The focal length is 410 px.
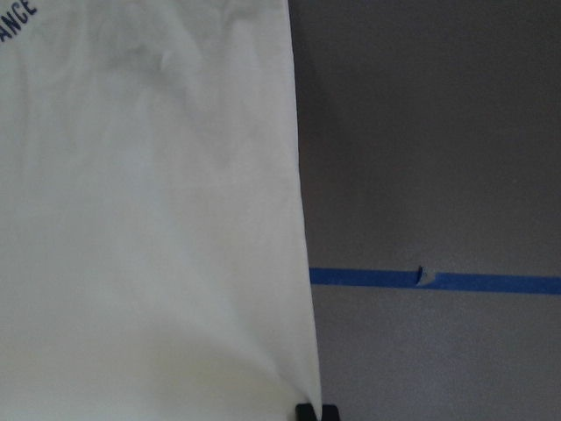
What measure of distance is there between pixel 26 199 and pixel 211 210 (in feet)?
0.363

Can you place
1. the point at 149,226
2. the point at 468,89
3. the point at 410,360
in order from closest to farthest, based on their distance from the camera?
1. the point at 468,89
2. the point at 149,226
3. the point at 410,360

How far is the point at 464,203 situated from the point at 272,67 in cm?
12.2

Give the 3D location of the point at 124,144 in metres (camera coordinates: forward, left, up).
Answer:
(0.221, 0.085, 0.035)

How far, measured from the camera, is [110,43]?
0.695 feet

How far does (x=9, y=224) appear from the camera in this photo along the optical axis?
0.758ft

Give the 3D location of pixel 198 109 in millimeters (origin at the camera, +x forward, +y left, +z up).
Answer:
(214, 44, 53)

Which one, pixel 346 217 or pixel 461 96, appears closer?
pixel 461 96

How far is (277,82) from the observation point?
0.678 feet

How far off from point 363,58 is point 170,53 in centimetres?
9.8

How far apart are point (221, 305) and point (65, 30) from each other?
6.52 inches

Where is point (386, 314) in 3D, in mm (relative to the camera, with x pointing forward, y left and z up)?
(236, -61, -61)

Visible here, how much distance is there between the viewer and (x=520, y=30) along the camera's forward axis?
187 millimetres

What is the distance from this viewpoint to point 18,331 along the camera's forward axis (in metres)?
0.225

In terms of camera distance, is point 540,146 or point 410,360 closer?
point 540,146

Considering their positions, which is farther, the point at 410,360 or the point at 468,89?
the point at 410,360

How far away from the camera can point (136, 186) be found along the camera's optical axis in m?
0.220

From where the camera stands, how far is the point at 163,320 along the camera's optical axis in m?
0.215

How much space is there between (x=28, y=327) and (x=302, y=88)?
19.9 centimetres

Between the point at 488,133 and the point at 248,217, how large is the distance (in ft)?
0.420

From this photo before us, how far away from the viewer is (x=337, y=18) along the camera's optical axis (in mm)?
195

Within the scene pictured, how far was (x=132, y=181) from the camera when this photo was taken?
0.723 feet

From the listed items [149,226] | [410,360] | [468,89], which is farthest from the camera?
[410,360]
